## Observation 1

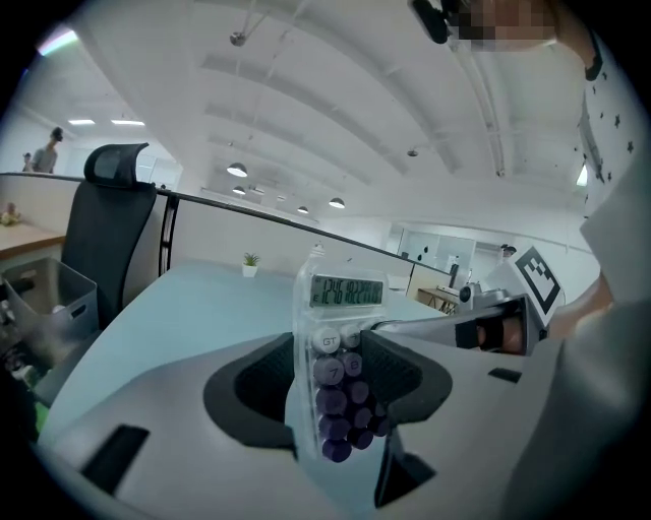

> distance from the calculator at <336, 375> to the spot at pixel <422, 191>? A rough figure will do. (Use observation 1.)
Around 4.9 m
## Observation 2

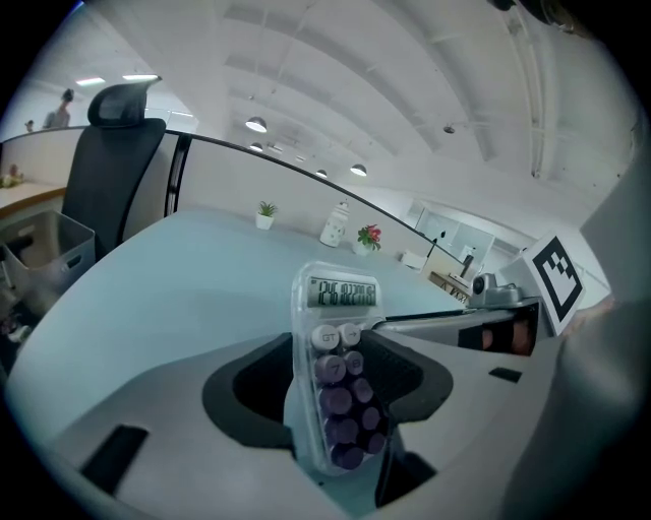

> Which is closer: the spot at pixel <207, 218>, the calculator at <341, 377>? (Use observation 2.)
The calculator at <341, 377>
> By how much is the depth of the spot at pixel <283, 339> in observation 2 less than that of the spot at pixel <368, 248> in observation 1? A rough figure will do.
0.9 m
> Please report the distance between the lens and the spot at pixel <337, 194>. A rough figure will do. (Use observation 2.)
Around 0.7 m
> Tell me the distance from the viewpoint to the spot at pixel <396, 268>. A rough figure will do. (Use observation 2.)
Around 0.7 m
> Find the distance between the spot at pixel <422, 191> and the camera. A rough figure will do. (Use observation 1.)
Around 3.7 m
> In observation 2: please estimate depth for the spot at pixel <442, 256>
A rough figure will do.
Around 1.5 m
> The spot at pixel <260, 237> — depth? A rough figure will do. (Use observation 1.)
Around 0.6 m
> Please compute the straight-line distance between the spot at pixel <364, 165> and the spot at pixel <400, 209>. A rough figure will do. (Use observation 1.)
Around 1.7 m
